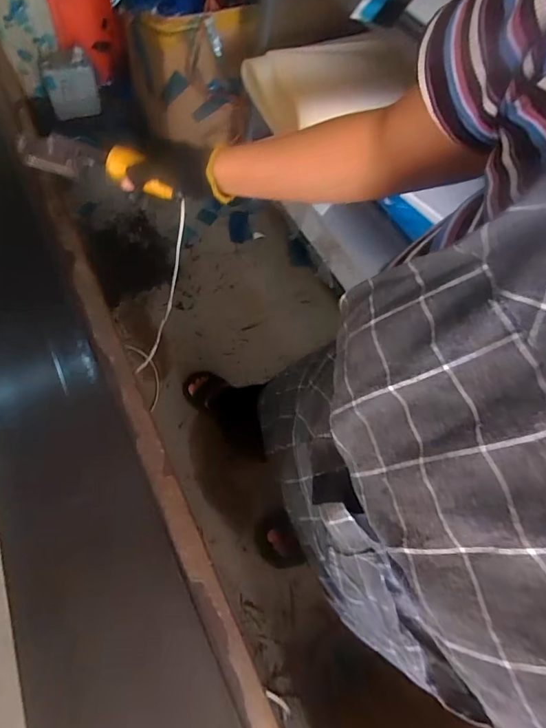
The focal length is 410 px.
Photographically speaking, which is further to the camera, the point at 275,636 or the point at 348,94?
the point at 275,636

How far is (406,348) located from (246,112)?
4.561 ft

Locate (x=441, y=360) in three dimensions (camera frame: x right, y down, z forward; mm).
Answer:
(76, -7, 220)

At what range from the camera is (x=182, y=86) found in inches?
43.81

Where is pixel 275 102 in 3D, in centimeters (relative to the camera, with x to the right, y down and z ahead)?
(-0.1, -72.3, 101.7)

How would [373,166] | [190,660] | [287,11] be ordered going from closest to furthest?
[373,166] → [190,660] → [287,11]

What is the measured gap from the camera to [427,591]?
24.6 cm

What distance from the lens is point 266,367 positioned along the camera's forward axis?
1.323m

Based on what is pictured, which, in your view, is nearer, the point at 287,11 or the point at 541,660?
the point at 541,660

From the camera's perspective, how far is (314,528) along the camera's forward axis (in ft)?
1.637

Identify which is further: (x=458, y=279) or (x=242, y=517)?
(x=242, y=517)

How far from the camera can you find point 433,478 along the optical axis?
0.230 metres

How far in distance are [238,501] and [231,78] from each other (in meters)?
1.267

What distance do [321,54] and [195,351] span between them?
90.9 centimetres

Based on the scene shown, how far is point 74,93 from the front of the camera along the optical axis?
128.5 centimetres

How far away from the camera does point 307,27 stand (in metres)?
1.141

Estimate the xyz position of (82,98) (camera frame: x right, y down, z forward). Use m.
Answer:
(-0.757, -1.049, 1.326)

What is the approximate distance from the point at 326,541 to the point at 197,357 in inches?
35.36

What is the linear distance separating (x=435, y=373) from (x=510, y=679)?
122mm

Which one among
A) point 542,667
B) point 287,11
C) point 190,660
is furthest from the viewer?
point 287,11

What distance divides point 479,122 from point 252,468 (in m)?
1.107

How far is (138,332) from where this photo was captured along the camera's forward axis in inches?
50.76

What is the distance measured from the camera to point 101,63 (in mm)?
1317
